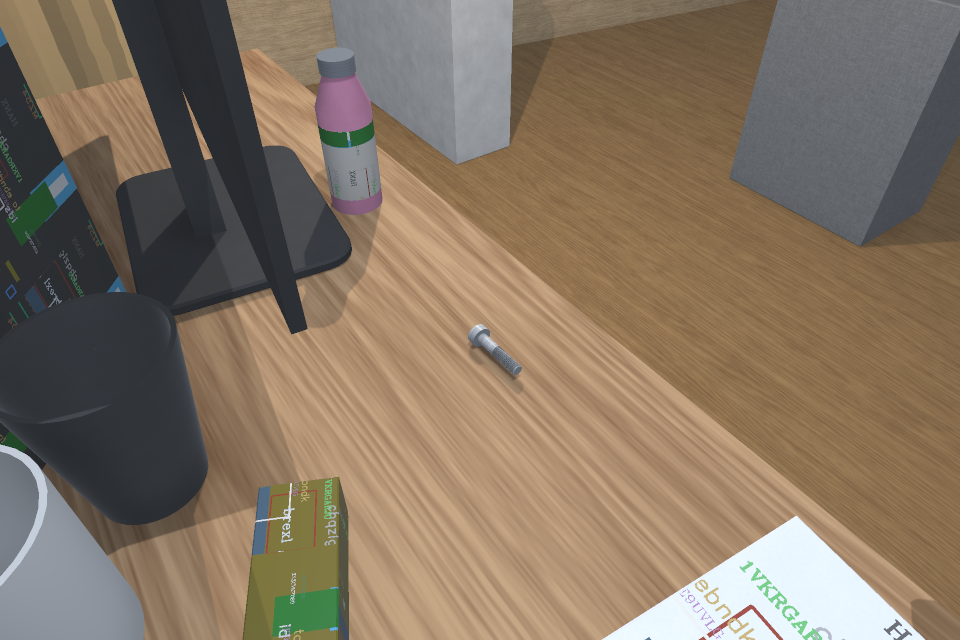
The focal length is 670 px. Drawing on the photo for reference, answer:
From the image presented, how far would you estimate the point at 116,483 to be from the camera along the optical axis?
0.344 m

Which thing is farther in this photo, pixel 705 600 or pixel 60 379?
pixel 60 379

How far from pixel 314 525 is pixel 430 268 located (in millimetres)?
262

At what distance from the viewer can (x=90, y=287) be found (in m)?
0.449

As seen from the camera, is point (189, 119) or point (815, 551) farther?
point (189, 119)

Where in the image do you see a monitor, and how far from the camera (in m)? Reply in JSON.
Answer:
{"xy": [213, 239], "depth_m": 0.567}

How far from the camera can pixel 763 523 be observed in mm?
378

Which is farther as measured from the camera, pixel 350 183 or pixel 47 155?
pixel 350 183

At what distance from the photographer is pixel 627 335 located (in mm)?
1712

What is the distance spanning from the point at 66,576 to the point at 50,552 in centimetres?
1.6

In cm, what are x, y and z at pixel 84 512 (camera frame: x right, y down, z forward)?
(-22.8, 11.1, 38.6)

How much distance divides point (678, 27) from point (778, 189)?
1.603m

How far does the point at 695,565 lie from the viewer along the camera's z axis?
360 millimetres

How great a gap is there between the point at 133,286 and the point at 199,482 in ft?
0.720

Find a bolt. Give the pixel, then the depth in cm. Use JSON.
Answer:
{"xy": [484, 340], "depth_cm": 47.3}

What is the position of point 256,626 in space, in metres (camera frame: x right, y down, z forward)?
(-0.100, 0.137, 0.301)

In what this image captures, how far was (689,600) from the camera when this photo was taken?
15.0cm

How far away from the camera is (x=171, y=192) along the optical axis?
623mm

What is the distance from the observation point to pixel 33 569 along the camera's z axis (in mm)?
252
